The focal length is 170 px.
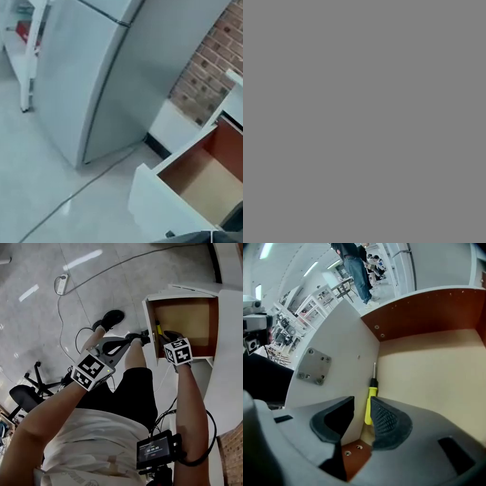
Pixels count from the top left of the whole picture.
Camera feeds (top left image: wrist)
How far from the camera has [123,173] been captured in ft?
3.199

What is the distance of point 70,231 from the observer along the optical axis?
669mm

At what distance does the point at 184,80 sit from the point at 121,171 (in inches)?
26.41

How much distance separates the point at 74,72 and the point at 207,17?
25.57 inches

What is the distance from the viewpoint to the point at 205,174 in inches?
15.96

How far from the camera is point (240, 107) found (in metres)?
0.330

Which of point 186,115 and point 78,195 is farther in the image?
point 186,115

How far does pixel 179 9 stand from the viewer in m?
0.591

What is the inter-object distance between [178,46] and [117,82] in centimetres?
34.4

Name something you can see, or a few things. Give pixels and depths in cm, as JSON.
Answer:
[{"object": "drawer", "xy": [203, 174], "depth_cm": 40.5}]

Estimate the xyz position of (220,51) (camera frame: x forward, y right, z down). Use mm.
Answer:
(824, 510, -425)

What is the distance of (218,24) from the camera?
2.669ft

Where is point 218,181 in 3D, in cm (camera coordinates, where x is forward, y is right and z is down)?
(39.1, 25.4, 16.7)

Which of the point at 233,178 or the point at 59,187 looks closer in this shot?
the point at 233,178

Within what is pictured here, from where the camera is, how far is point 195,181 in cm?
38.7

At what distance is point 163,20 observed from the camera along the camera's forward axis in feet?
1.960

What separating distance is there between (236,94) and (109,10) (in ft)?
1.500

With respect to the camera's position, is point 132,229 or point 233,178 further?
point 132,229
